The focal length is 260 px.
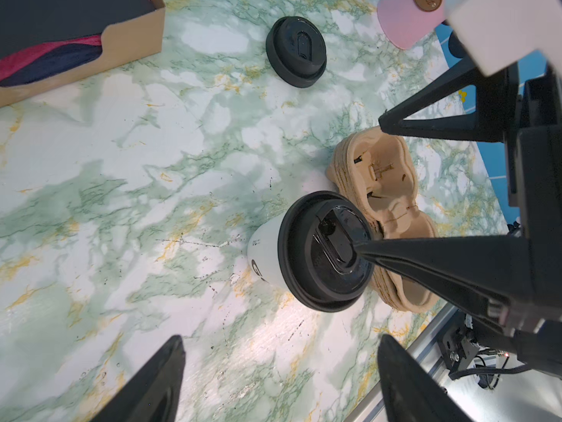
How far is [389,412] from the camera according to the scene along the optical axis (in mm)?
88

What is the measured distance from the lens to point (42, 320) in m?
0.20

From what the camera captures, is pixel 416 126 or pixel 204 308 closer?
pixel 416 126

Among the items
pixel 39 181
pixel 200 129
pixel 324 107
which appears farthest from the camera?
pixel 324 107

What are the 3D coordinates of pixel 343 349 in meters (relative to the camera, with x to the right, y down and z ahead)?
(0.079, 0.163, 0.335)

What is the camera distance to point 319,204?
7.71 inches

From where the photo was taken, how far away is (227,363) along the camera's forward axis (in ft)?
0.86

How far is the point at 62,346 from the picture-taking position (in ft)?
0.67

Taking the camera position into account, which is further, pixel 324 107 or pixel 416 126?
pixel 324 107

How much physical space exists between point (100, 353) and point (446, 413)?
249mm

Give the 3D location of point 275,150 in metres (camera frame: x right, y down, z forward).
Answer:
(-0.007, -0.073, 0.328)

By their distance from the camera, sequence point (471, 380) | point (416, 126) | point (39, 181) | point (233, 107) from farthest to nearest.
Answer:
1. point (471, 380)
2. point (233, 107)
3. point (39, 181)
4. point (416, 126)

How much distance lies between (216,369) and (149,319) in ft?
0.27

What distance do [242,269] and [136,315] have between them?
0.346 feet

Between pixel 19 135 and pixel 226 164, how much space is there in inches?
6.92

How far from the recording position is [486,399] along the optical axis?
0.46 meters

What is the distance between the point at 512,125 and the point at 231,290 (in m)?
0.26

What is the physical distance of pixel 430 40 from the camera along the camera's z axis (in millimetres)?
582

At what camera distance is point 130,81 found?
253 mm

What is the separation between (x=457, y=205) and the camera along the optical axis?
0.52 m

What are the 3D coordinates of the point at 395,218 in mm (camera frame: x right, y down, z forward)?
(137, 7, 314)

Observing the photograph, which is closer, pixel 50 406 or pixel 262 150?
pixel 50 406

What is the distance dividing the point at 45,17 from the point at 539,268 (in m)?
0.32
